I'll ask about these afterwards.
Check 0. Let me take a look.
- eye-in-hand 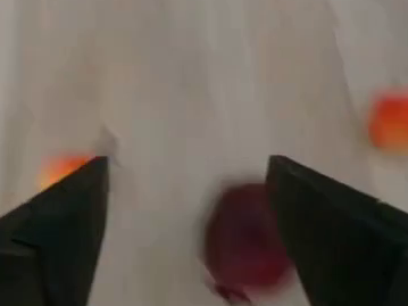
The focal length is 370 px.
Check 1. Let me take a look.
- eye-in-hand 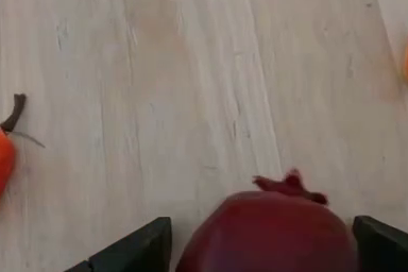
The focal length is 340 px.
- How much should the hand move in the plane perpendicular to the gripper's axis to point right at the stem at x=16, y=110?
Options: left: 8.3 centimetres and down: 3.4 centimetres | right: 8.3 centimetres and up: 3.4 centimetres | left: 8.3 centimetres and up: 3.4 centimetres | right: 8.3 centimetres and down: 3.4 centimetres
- left: 8.3 centimetres and up: 3.4 centimetres
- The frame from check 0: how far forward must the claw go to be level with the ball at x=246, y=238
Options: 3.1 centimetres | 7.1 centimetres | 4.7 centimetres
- 4.7 centimetres
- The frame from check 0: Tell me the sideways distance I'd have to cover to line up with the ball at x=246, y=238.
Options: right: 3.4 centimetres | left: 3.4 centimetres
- right: 3.4 centimetres
